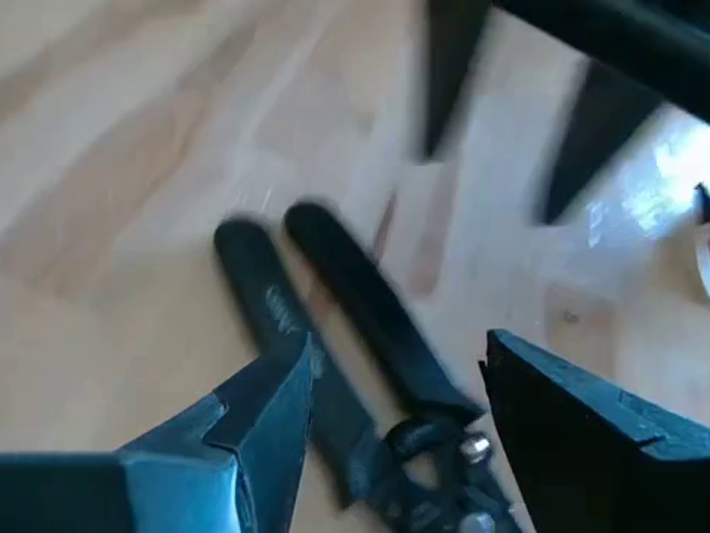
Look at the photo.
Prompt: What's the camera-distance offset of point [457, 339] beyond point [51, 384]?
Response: Estimated 4.3 cm.

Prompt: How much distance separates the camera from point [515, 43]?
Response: About 31.3 cm.

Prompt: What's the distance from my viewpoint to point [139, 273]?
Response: About 14.6 cm.

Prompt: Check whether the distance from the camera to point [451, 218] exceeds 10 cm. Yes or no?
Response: yes

